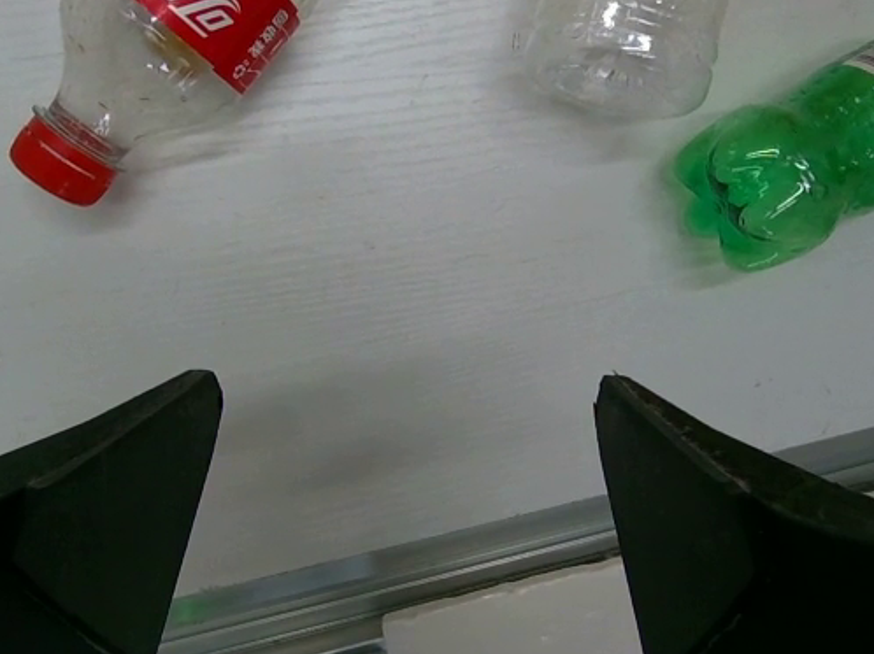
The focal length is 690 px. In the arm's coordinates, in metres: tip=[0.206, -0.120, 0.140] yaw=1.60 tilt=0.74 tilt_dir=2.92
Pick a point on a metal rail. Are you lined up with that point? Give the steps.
Metal rail: pixel (460, 558)
Spot straight below the gripper: (348, 298)
Gap right in the image ~ 0.048 m
Gap up in the image ~ -0.122 m
Image right, in the arm's axes = (cos(yaw), sin(yaw)) = (cos(1.60), sin(1.60)) = (-0.029, 1.000)
Image up, in the arm's axes = (-sin(yaw), cos(yaw)) = (-1.000, -0.029)
Move = gap right * image right + gap up * image up = 0.048 * (-0.029, 1.000) + (-0.122) * (-1.000, -0.029) = (0.121, 0.052) m
Goal = tip + move = (0.206, -0.120) + (0.121, 0.052) = (0.327, -0.068) m
Distance to move = sqrt(0.121**2 + 0.052**2) = 0.132 m
Lined up (within 0.02 m)? 0.132 >= 0.02, so no
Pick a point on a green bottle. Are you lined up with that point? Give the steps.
Green bottle: pixel (848, 139)
Spot straight below the gripper: (348, 298)
Gap right in the image ~ 0.173 m
Gap up in the image ~ 0.060 m
Image right, in the arm's axes = (cos(yaw), sin(yaw)) = (cos(1.60), sin(1.60)) = (-0.029, 1.000)
Image up, in the arm's axes = (-sin(yaw), cos(yaw)) = (-1.000, -0.029)
Move = gap right * image right + gap up * image up = 0.173 * (-0.029, 1.000) + 0.060 * (-1.000, -0.029) = (-0.065, 0.171) m
Goal = tip + move = (0.206, -0.120) + (-0.065, 0.171) = (0.141, 0.051) m
Distance to move = sqrt((-0.065)**2 + 0.171**2) = 0.183 m
Lined up (within 0.02 m)? 0.183 >= 0.02, so no
